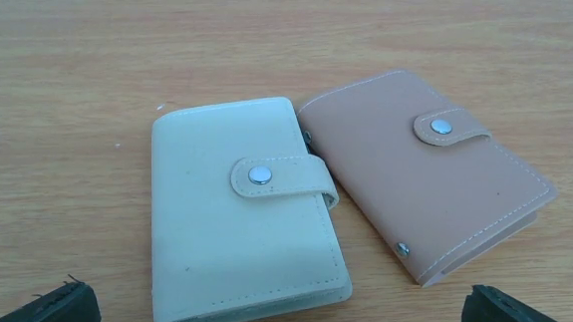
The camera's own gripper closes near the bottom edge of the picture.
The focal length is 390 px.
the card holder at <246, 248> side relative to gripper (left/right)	left
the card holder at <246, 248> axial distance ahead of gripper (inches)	2
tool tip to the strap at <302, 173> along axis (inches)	3
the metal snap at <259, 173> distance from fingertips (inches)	3
